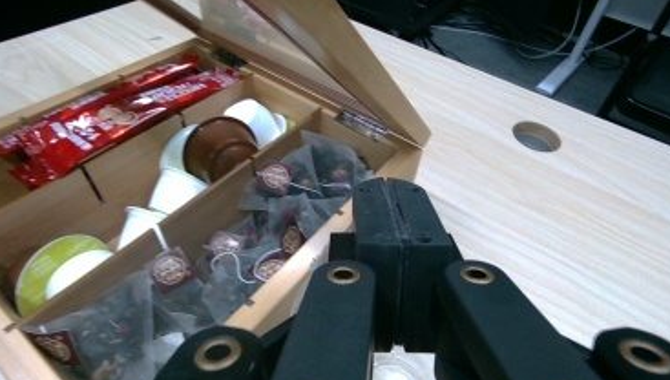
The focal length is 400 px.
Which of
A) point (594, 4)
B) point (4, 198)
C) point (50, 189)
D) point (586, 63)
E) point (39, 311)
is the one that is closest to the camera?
point (39, 311)

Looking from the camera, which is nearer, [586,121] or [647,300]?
[647,300]

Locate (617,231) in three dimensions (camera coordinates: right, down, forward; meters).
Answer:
(0.239, 0.035, 0.325)

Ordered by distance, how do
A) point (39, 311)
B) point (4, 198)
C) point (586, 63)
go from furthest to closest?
point (586, 63)
point (4, 198)
point (39, 311)

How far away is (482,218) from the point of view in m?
0.327

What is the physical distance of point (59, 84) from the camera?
16.36 inches

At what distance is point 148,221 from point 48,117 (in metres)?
0.103

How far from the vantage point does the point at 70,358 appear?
17.8 centimetres

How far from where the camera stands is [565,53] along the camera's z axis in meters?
1.881

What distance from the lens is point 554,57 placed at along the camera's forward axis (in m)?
1.876

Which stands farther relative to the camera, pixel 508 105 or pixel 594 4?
pixel 594 4

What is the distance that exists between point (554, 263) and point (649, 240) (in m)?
0.097

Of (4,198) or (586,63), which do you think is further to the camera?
(586,63)

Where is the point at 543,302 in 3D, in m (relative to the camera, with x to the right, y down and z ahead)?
(0.148, 0.080, 0.277)

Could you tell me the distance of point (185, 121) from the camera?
0.927 ft

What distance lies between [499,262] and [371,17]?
1741 mm

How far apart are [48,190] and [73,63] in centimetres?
28.8

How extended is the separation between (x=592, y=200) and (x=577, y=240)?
0.056 meters

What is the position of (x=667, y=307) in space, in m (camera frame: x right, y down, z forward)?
(0.242, 0.086, 0.279)

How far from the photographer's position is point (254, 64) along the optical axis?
324 mm

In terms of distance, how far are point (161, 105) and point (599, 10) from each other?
6.341ft

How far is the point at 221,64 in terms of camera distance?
0.330 m

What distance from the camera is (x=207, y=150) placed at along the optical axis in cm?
25.3
